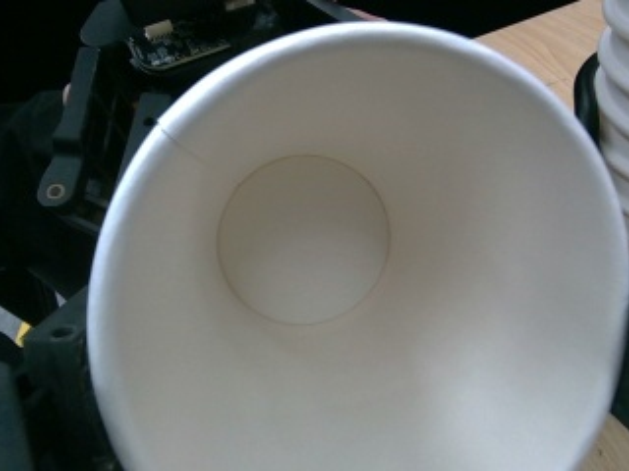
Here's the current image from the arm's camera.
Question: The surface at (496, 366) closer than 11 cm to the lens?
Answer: yes

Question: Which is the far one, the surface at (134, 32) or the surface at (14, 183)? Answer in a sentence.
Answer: Given the surface at (134, 32) and the surface at (14, 183), the farther one from the lens is the surface at (14, 183).

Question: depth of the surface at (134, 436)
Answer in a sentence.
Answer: The scene depth at the surface at (134, 436) is 5.9 cm.

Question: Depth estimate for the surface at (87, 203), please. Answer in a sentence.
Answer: The surface at (87, 203) is at a depth of 12.5 cm.

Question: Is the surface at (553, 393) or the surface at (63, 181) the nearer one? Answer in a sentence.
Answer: The nearer to the camera, of the surface at (553, 393) and the surface at (63, 181), is the surface at (553, 393).

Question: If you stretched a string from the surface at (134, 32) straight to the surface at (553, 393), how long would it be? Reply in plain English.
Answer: Straight-line distance, the surface at (134, 32) to the surface at (553, 393): 15.2 cm.

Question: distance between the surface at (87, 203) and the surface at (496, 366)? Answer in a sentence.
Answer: The distance of the surface at (87, 203) from the surface at (496, 366) is about 11.5 cm.

